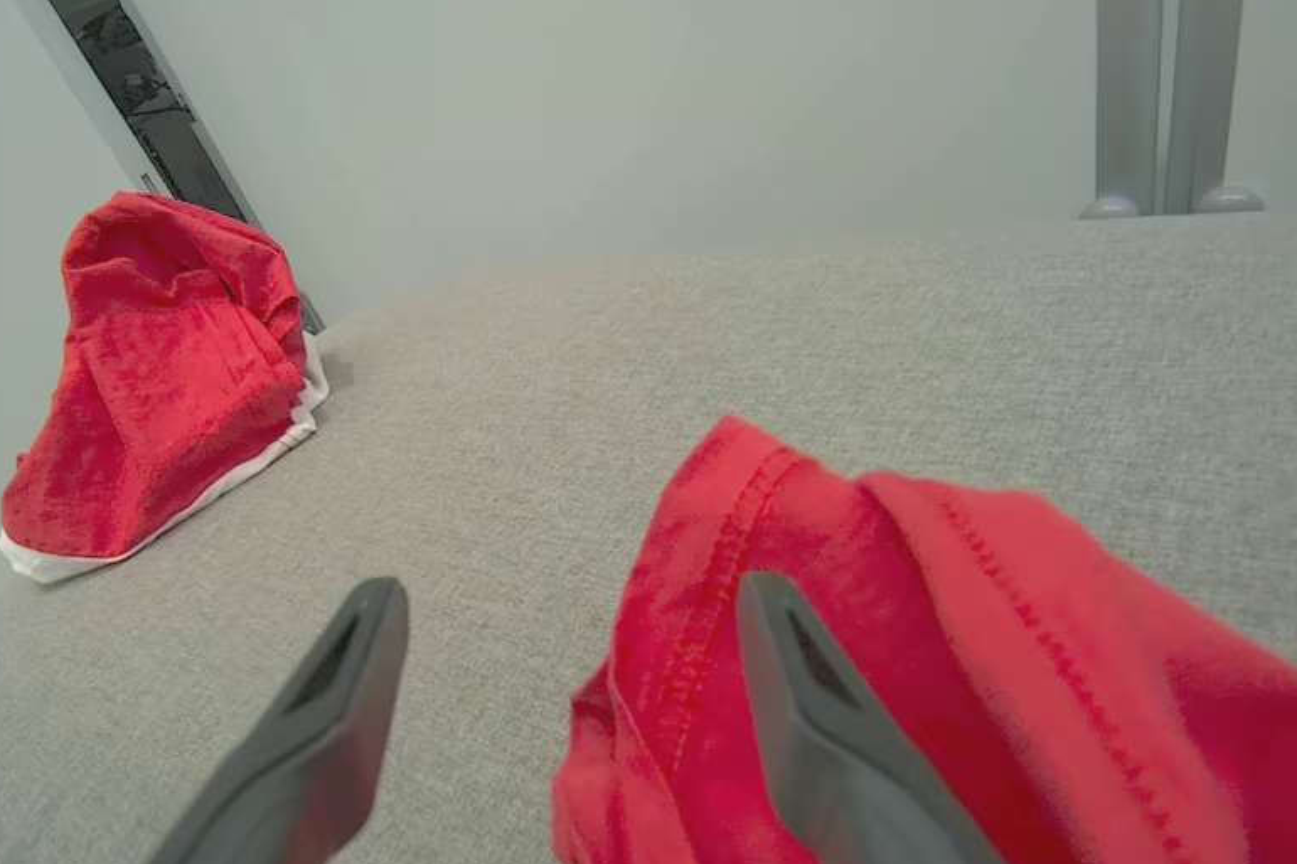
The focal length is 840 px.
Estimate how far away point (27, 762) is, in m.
0.32
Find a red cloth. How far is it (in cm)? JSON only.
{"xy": [179, 388], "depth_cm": 41.1}
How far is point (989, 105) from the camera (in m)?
0.58
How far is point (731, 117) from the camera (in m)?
0.69
